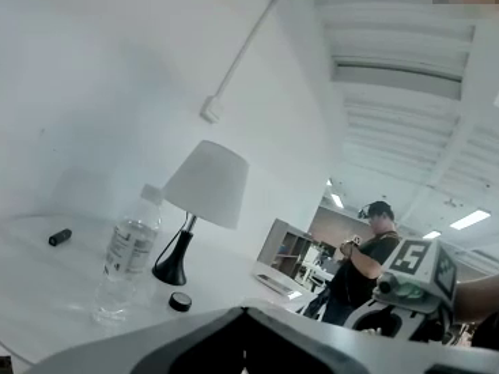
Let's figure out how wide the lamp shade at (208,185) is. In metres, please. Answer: roughly 0.163 metres
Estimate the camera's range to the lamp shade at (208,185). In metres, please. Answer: roughly 0.444 metres
